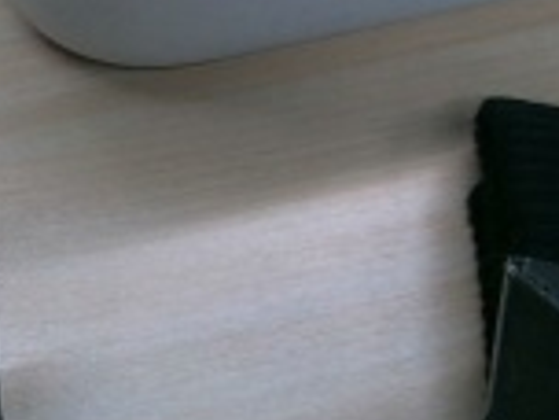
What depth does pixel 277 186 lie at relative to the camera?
137 mm

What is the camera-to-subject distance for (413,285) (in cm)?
13.3

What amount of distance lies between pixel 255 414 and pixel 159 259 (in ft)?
0.094

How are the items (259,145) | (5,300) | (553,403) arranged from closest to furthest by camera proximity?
(553,403) < (5,300) < (259,145)

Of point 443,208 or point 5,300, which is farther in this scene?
point 443,208

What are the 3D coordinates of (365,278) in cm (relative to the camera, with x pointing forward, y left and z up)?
(13.2, -1.3, -1.1)

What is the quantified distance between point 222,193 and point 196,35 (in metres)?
0.026

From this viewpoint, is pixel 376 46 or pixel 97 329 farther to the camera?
pixel 376 46

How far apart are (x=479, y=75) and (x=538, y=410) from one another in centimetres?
8.0

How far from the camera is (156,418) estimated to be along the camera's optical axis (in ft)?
0.379

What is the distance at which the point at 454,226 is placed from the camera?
140 millimetres

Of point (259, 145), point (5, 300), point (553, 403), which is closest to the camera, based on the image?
point (553, 403)

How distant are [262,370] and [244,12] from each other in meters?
0.057

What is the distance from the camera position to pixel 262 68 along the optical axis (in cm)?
14.7

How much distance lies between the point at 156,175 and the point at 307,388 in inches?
1.69

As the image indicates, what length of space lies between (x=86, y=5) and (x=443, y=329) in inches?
3.00

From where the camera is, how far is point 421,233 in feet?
0.452

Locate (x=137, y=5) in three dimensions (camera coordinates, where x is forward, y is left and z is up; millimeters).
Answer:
(123, 22, 32)

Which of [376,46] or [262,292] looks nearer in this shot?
[262,292]

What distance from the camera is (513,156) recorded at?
0.405 ft

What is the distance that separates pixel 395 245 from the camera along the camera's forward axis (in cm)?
13.6

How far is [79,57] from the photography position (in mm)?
140

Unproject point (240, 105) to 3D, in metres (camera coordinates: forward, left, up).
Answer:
(0.142, 0.007, 0.018)
